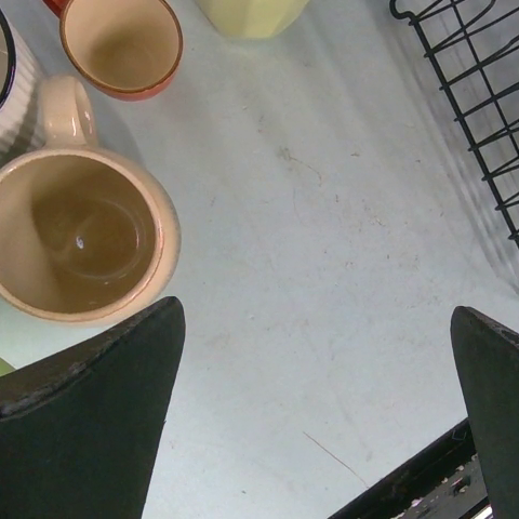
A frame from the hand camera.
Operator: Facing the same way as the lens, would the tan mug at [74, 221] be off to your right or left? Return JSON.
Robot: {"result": "left"}
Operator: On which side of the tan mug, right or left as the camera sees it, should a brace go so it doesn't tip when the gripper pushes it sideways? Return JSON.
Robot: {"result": "left"}
